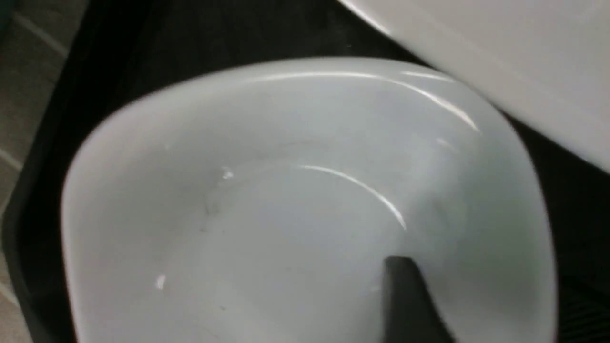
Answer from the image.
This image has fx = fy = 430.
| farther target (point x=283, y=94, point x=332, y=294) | point x=332, y=294 |
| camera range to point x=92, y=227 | 4.6 inches |
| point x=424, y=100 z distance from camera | 3.9 inches |
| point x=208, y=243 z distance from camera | 5.2 inches |
